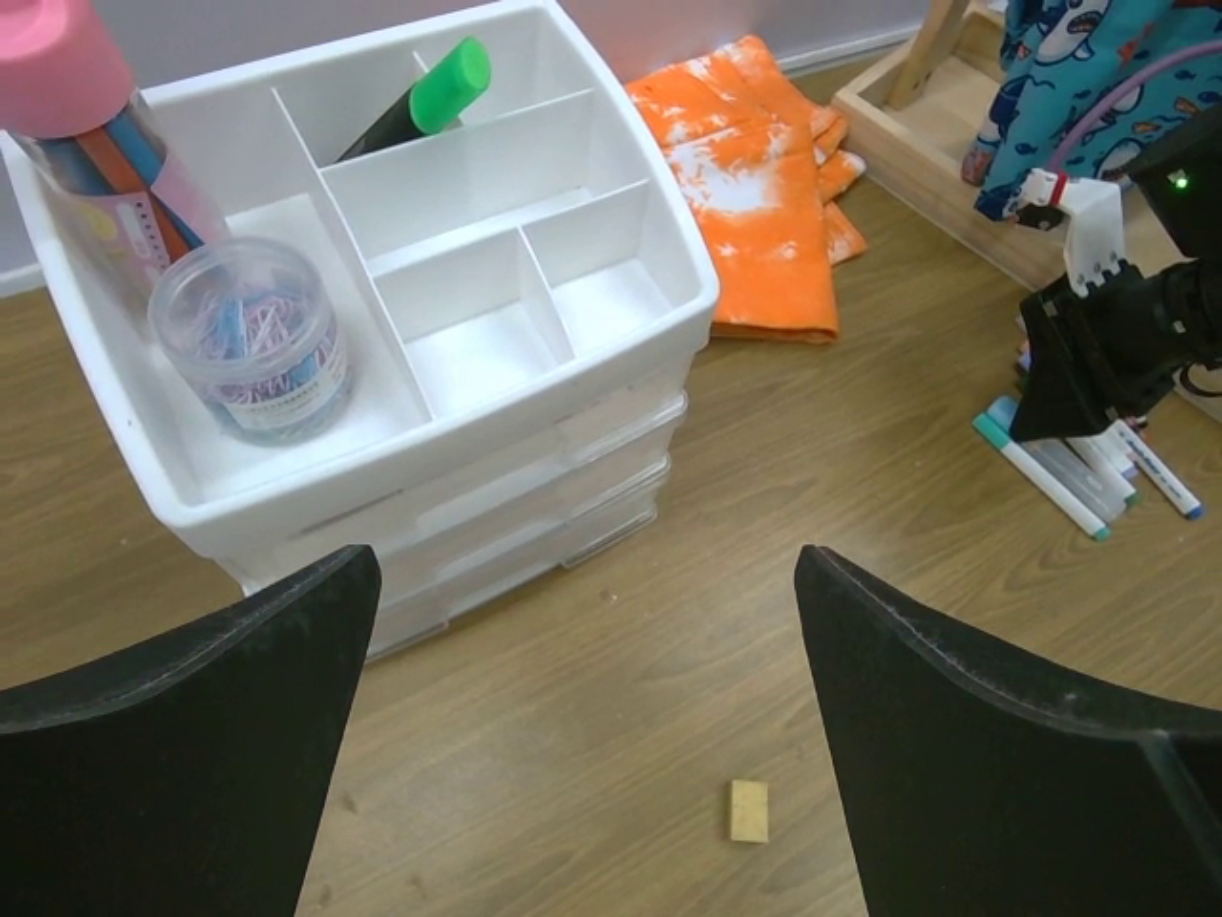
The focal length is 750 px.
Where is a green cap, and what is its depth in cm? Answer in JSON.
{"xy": [461, 77], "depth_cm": 28.3}
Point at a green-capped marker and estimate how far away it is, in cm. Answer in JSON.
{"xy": [430, 106], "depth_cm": 29.6}
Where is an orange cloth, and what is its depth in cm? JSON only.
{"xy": [753, 151], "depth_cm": 61.9}
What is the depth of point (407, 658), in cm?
46.2
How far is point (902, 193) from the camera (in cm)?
67.9
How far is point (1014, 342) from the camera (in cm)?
61.9
